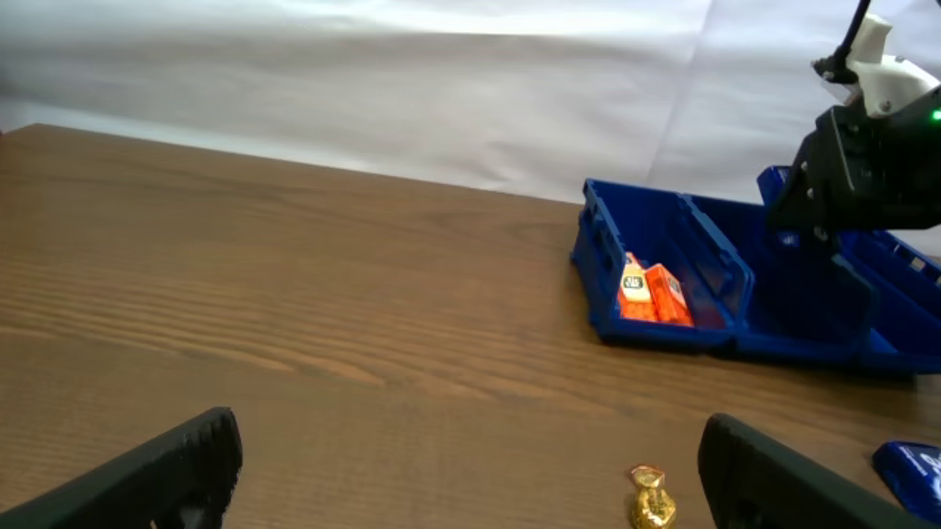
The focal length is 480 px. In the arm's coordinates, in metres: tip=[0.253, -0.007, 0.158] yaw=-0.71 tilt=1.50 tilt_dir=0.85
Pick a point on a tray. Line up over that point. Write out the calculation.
Tray: at (663, 331)
Going straight down, the gripper lands: below the picture
Error right in the picture ≈ 0.163 m
Error up in the picture ≈ 0.232 m
Picture right, in the arm's axes = (cos(yaw), sin(yaw)) = (cos(-0.71), sin(-0.71)) = (0.758, -0.652)
Picture up, in the arm's axes = (-sin(yaw), cos(yaw)) = (0.652, 0.758)
Move = error right × picture right + error up × picture up = 0.163 × (0.758, -0.652) + 0.232 × (0.652, 0.758) = (0.275, 0.070) m
Target = tip + move = (0.253, -0.007) + (0.275, 0.070) = (0.528, 0.063) m
Distance to move = √(0.275² + 0.070²) = 0.284 m
Lined up before moving (within 0.02 m)? 0.284 ≥ 0.02, so no
